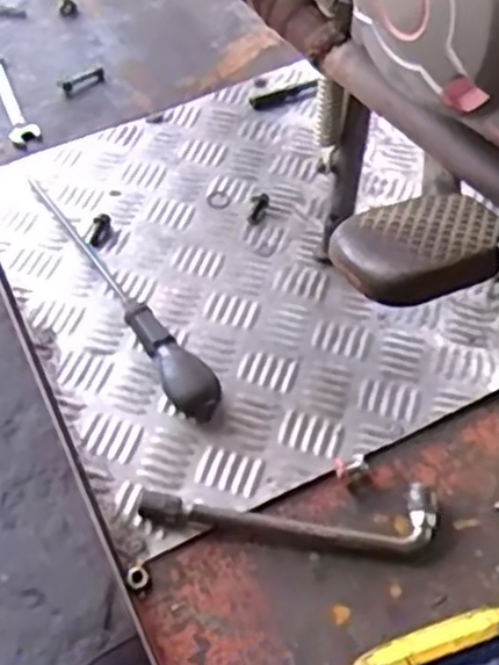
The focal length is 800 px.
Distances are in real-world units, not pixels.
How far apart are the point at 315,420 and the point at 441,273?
1.073ft

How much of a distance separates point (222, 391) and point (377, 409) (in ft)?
0.355

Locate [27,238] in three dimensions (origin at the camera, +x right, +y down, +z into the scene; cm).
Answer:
(-18.8, -7.9, 66.1)

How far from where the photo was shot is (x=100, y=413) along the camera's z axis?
563mm

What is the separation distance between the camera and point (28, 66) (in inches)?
32.73

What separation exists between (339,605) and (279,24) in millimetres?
340

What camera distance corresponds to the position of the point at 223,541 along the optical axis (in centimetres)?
51.0

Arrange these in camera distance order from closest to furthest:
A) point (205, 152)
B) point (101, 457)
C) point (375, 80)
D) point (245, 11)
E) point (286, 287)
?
point (375, 80) < point (101, 457) < point (286, 287) < point (205, 152) < point (245, 11)

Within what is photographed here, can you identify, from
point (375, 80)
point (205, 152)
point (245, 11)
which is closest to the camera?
point (375, 80)

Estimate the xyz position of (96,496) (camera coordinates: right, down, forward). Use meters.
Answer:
(-0.100, 0.106, 0.529)

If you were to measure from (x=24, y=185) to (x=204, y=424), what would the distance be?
29.0 cm

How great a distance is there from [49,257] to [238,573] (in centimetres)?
30.1

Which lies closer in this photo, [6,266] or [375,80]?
[375,80]

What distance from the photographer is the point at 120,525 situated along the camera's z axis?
0.516 metres

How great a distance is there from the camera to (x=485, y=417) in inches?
22.17

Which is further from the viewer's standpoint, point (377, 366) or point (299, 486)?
point (377, 366)

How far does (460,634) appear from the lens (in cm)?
45.2

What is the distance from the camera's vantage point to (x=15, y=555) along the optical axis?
94.8 centimetres

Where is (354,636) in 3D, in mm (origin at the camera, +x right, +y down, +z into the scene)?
(58, 170, 475)

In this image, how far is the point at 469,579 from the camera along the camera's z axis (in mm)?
497

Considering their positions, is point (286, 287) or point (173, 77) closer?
point (286, 287)

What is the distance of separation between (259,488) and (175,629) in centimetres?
10.1

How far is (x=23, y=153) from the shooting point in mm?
727
